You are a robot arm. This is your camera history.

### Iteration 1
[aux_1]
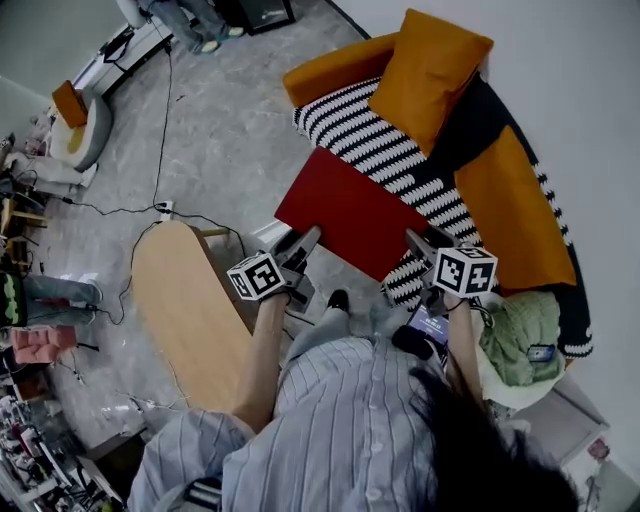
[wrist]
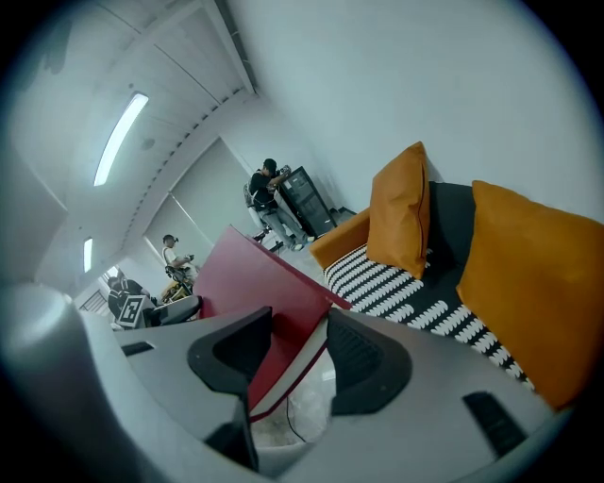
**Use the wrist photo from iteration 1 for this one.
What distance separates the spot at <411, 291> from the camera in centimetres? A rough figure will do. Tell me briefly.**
Around 45 cm.

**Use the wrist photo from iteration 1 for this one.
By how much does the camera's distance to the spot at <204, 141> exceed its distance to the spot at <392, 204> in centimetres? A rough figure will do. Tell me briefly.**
144 cm farther.


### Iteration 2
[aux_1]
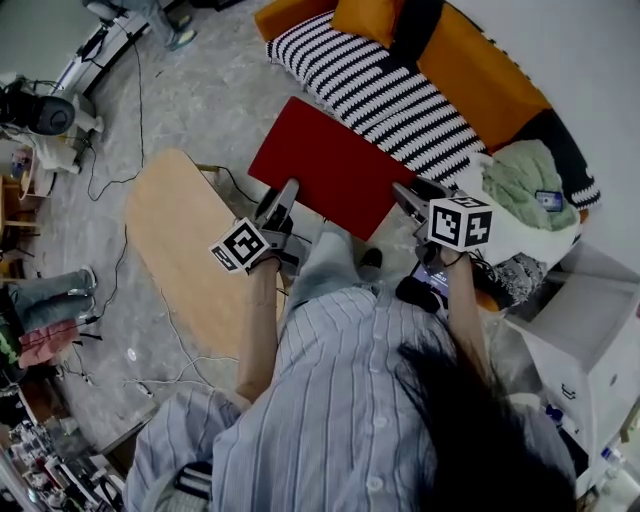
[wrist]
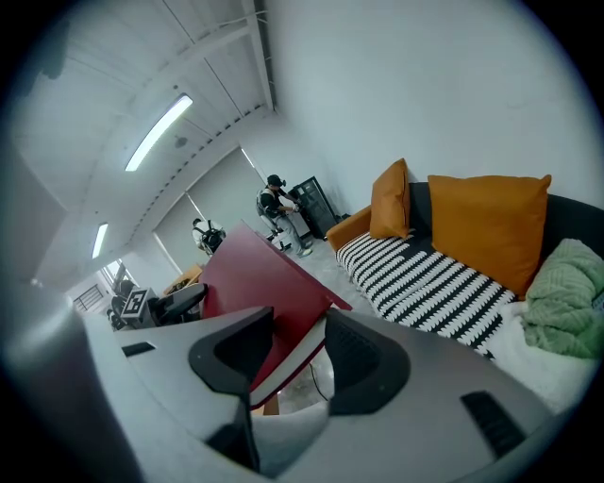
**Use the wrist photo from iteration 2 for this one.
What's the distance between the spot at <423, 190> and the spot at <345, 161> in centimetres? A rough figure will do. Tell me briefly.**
Roughly 117 cm.

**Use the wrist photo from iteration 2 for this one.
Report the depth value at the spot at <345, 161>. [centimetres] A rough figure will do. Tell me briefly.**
Close to 161 cm.

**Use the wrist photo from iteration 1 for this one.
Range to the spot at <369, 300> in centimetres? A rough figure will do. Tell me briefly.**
Approximately 54 cm.

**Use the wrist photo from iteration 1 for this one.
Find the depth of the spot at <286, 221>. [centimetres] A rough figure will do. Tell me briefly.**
Maybe 216 cm.

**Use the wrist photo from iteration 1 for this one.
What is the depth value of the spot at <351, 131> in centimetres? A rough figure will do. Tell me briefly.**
Close to 89 cm.

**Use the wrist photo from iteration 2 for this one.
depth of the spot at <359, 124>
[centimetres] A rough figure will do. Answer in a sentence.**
I'd say 99 cm.

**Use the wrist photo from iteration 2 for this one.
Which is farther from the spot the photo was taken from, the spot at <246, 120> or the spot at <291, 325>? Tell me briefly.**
Probably the spot at <246, 120>.

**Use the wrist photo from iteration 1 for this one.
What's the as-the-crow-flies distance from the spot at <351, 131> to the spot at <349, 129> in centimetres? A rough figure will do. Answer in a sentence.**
My estimate is 2 cm.

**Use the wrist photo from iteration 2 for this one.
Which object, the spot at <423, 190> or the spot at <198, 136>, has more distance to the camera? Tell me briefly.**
The spot at <198, 136>, I'd say.

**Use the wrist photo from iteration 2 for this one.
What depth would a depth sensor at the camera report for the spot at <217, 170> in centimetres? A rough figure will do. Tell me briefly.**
About 261 cm.

